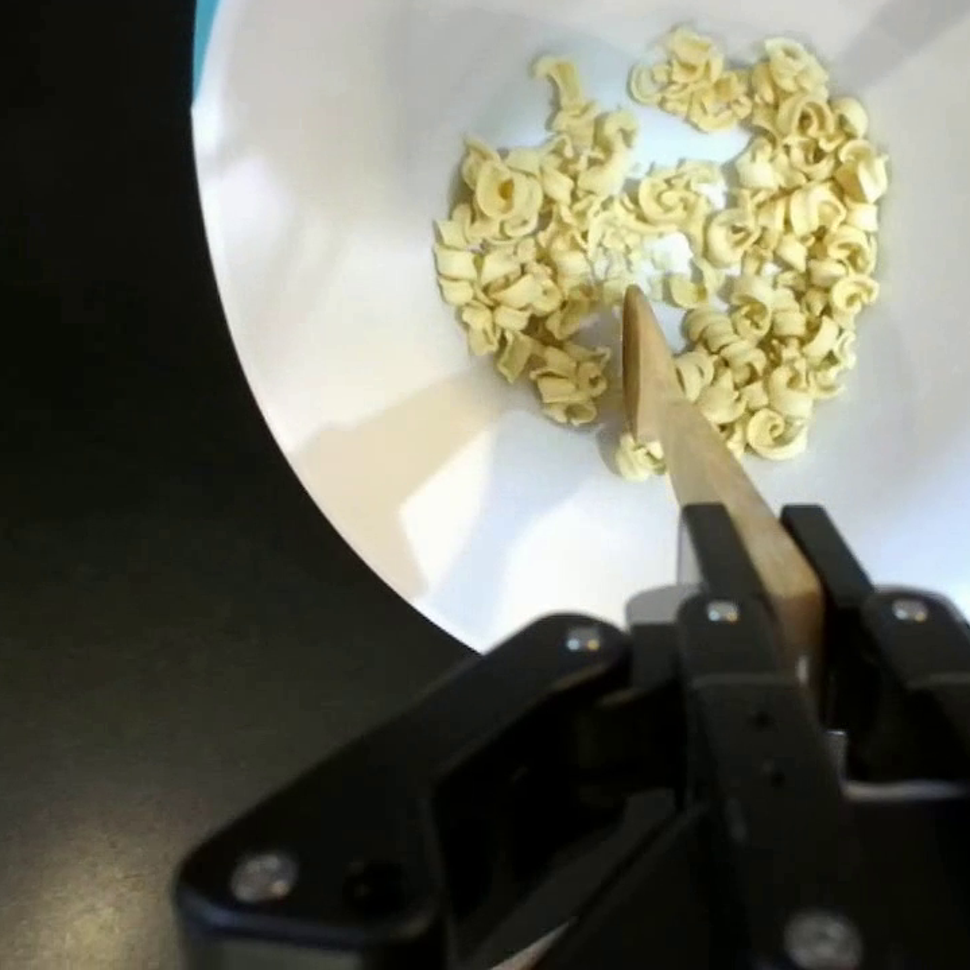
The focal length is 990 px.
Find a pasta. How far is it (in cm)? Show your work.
Position in the image: (795, 268)
Edge pixels: (451, 194), (876, 266)
Span in the image = √((876 − 451)² + (266 − 194)²) = 431 px
Actual span ≈ 16.2 cm
Distance from the camera = focal length × actual span / span in the image = 990 × 16.2 / 431 = 37.2 cm
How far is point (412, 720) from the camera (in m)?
0.105
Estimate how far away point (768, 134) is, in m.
0.372
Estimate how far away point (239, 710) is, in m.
0.465
